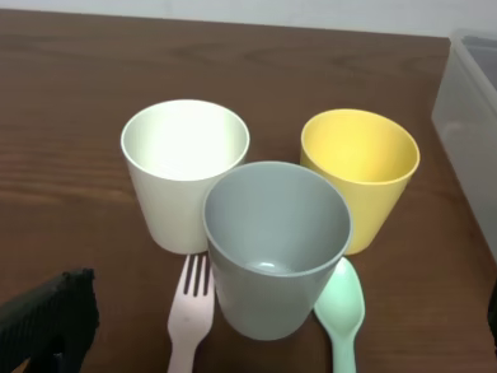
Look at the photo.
Looking down from my wrist, is the fork off to my left? Return a boolean.
=> True
What forward advance puts the fingertips level with the fork? In m, please. Digits only.
=> 0.113
